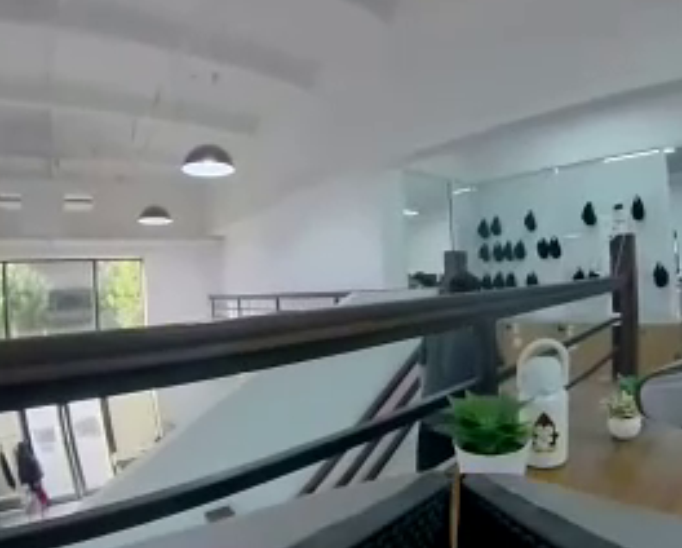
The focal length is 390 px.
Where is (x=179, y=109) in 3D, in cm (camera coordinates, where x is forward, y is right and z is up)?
(501.7, -218.2, 210.3)

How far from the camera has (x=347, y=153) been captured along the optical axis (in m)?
4.136

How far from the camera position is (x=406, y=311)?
772mm

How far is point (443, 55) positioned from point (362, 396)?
286.7 centimetres

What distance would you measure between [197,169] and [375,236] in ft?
6.210

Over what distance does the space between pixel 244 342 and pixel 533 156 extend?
451.8cm

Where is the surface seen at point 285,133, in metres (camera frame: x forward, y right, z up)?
(5.125, -0.775, 1.834)

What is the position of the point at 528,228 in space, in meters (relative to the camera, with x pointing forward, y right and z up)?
(4.402, 2.277, 0.576)

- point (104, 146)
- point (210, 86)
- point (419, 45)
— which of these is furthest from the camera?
point (104, 146)

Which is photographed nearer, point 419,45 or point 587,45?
point 587,45

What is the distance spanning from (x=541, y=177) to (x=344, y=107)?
8.112 feet

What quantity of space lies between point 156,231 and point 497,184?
5.543 m

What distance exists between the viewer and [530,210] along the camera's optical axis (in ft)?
14.329

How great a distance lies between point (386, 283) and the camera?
4.018 m

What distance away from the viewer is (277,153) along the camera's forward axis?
207.07 inches

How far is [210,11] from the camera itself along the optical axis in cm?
344.2

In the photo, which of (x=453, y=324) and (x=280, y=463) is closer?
(x=280, y=463)

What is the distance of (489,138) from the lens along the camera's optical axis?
2.884m

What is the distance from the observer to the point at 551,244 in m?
4.161

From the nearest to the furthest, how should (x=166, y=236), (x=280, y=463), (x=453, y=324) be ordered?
(x=280, y=463), (x=453, y=324), (x=166, y=236)

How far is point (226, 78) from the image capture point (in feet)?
14.679

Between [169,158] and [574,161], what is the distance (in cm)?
582.4
